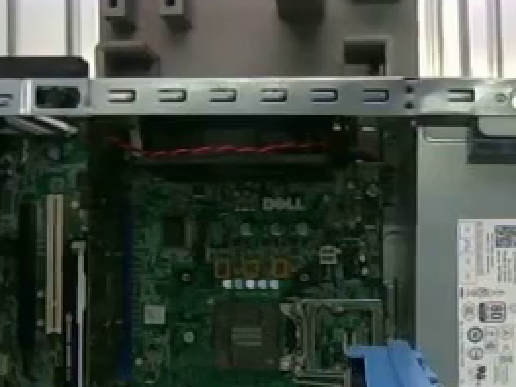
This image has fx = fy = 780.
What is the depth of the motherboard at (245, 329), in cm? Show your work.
True span ≈ 24.2 cm
Endpoints: (0, 326), (385, 331)
Span in pixels = √((385 − 0)² + (331 − 326)²) = 385 px
Depth = focal length × true span / span in pixels = 780 × 24.2 / 385 = 49.0 cm
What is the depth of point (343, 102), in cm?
33.8
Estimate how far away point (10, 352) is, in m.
0.486
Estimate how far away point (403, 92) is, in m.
0.340
